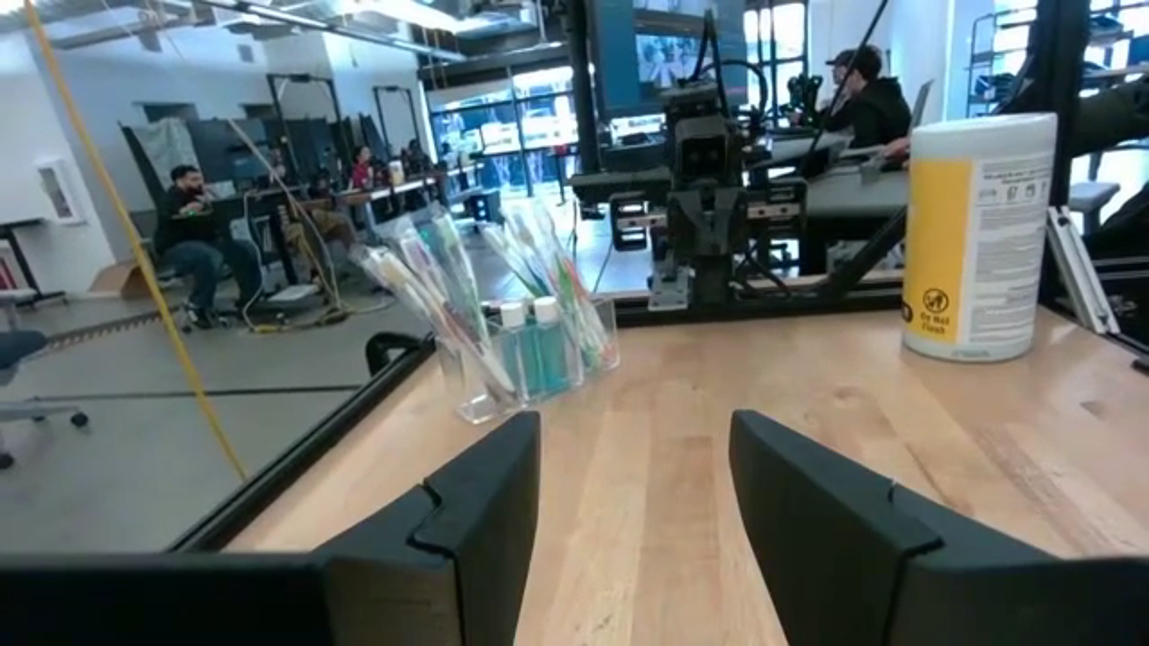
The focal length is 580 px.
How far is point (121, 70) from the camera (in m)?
5.05
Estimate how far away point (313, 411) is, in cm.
285.4
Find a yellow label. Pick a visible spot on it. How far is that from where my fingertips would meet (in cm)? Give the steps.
Where the fingertips would meet: pixel (632, 430), depth ≈ 11.0 cm
Yellow label: pixel (939, 178), depth ≈ 50.4 cm
Forward = object depth - fingertip depth = 50.4 - 11.0 = 39.4 cm
Right of the fingertips ≈ 30.5 cm
Down from the fingertips ≈ -15.0 cm
Straight-line distance = √(forward² + right² + down²) = √(39.4² + 30.5² + (-15.0)²) = 52.0 cm
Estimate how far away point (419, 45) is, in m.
5.46
